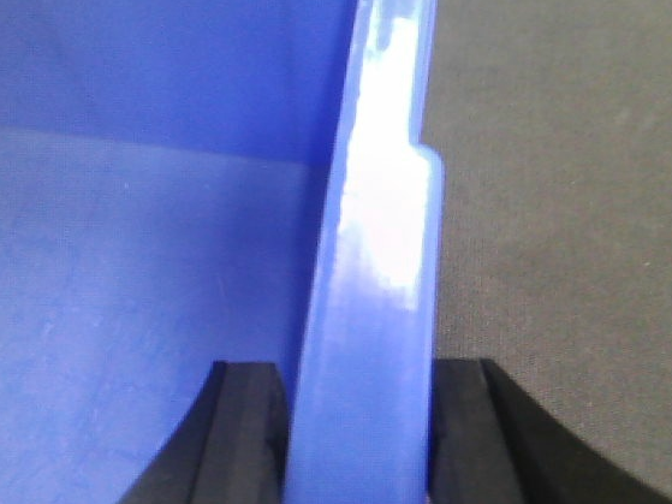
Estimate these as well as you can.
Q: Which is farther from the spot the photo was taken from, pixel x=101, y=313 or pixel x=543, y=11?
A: pixel x=543, y=11
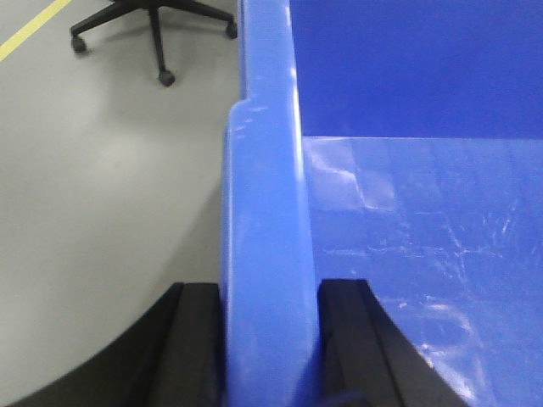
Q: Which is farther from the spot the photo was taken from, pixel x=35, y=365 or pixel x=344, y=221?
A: pixel x=35, y=365
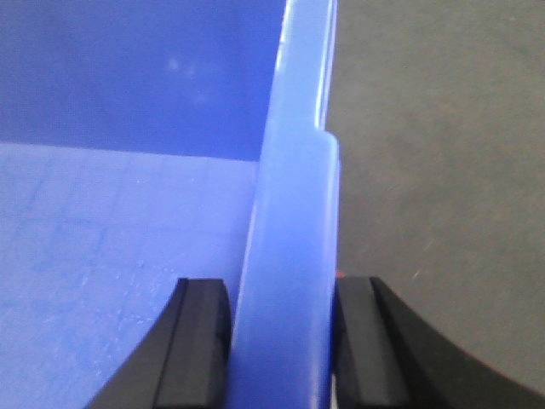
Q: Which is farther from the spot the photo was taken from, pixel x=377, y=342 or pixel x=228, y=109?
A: pixel x=228, y=109
